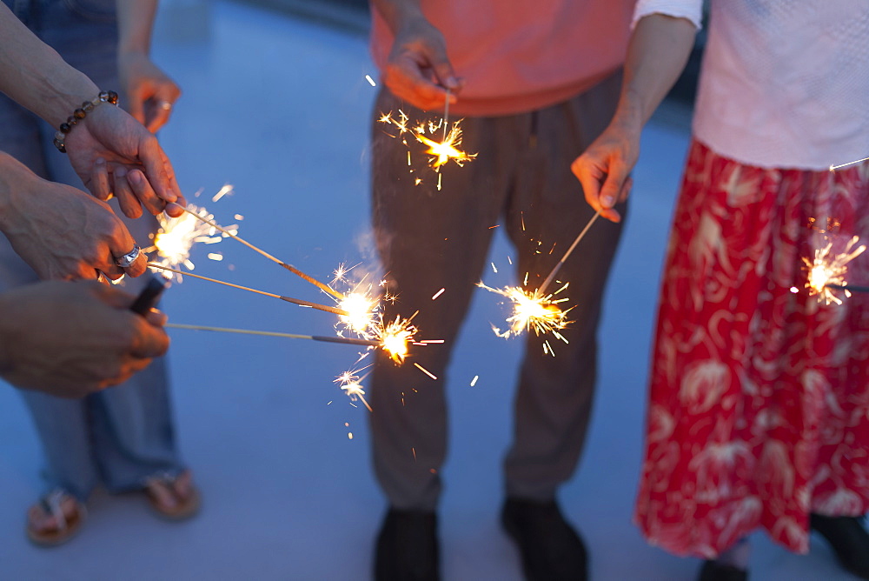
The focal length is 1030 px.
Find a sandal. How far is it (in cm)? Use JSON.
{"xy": [61, 517], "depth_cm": 210.1}
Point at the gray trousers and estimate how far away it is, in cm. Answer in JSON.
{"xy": [456, 263], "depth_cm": 182.9}
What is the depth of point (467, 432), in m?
2.379
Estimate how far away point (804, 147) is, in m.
1.648
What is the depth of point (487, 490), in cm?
224.8
